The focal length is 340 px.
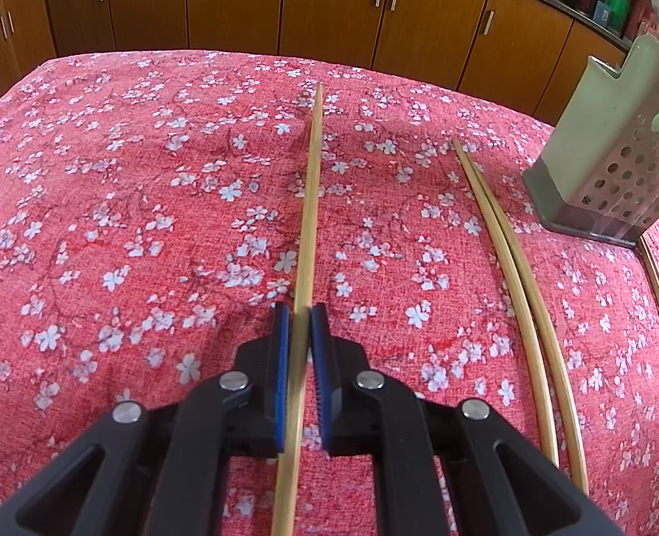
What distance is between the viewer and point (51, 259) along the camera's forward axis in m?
0.12

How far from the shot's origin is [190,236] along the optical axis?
0.463 ft

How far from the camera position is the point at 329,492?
9.8 centimetres

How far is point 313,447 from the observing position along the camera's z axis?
0.10 meters

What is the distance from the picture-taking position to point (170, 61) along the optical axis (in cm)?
22.7

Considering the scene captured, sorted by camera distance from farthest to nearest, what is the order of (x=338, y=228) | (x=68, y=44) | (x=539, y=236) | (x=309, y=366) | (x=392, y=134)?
(x=68, y=44) > (x=392, y=134) > (x=539, y=236) > (x=338, y=228) > (x=309, y=366)

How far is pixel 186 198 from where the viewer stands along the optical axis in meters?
0.15

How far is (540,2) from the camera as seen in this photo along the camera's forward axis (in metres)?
0.83

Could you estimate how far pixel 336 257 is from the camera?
150 millimetres

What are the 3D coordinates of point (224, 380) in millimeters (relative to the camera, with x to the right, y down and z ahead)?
(-25, 28, 78)

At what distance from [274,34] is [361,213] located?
126.2 centimetres

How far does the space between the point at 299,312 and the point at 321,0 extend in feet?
4.16

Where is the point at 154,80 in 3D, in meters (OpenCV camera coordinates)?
(-0.132, -0.141, 0.208)

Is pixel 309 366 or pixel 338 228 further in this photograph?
pixel 338 228

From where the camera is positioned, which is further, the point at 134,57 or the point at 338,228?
the point at 134,57

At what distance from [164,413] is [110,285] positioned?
0.07m

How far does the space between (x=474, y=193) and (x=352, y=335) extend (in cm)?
12.0

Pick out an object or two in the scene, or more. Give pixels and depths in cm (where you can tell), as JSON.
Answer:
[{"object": "bamboo chopstick", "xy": [308, 214], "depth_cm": 15.3}, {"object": "grey-green perforated utensil holder", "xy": [634, 146]}]
